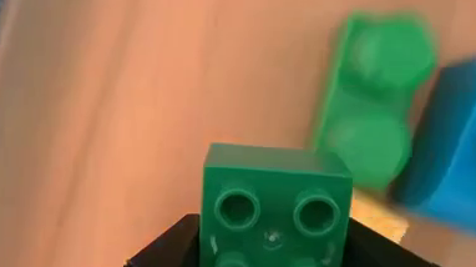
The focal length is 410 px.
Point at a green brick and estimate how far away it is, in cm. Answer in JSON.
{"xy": [277, 190], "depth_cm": 8.2}
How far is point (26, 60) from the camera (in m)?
0.167
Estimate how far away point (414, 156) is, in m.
0.154
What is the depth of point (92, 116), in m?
0.175
